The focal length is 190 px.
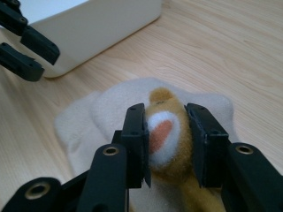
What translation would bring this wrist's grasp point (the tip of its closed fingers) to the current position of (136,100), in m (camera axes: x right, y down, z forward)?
(-0.018, -0.013, 0.099)

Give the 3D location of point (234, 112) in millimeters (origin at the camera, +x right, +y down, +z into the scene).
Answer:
(117, 8, 235)

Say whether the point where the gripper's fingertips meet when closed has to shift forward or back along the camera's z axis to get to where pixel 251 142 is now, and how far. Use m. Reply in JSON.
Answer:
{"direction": "forward", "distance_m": 0.098}

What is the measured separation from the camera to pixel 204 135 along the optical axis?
0.071m

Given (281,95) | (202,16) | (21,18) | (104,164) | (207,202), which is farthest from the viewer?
(202,16)

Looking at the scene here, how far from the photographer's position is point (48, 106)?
28.0 cm

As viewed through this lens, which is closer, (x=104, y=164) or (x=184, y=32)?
(x=104, y=164)

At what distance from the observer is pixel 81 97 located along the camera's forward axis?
0.923 ft

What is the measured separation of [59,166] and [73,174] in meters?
0.022

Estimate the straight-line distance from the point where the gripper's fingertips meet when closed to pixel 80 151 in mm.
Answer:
147

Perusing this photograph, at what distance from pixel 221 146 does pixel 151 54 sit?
10.64 inches

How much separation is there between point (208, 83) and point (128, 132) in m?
0.223

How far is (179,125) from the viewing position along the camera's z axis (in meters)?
0.087

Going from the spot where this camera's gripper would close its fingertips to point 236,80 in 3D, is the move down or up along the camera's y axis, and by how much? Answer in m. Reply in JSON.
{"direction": "up", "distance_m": 0.042}

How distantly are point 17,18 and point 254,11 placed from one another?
0.388 metres

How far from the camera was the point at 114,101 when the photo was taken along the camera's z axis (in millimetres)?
210

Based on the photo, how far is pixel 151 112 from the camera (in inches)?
3.68

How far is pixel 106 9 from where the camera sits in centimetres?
29.1

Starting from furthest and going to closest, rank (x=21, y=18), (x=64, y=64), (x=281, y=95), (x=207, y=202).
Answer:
(x=64, y=64)
(x=281, y=95)
(x=21, y=18)
(x=207, y=202)

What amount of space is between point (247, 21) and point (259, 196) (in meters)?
0.381

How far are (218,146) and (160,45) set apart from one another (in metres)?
0.287

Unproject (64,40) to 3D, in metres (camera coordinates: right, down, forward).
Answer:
(-0.109, -0.093, 0.279)

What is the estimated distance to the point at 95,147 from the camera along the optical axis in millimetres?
216

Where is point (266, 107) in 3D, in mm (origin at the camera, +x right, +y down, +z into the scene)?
(157, 2, 234)

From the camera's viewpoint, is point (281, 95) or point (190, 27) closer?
point (281, 95)

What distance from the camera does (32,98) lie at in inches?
11.51

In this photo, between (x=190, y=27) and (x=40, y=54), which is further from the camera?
(x=190, y=27)
